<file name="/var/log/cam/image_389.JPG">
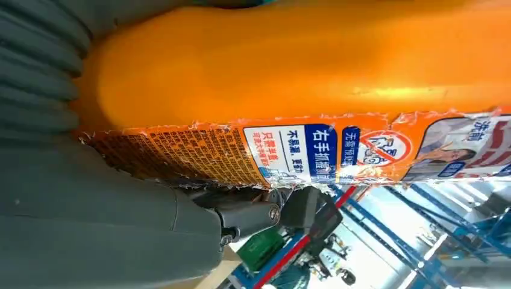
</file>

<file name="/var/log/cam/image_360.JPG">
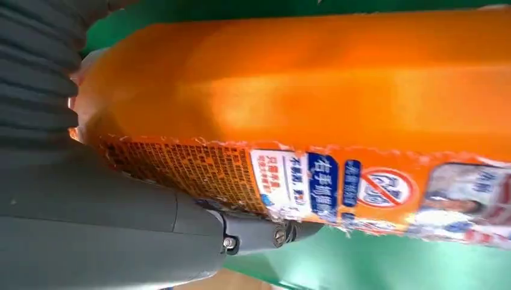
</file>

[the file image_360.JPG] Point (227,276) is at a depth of 0.6 metres.
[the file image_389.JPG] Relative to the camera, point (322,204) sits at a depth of 2.0 metres.
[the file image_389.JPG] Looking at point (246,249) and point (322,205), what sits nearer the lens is point (322,205).
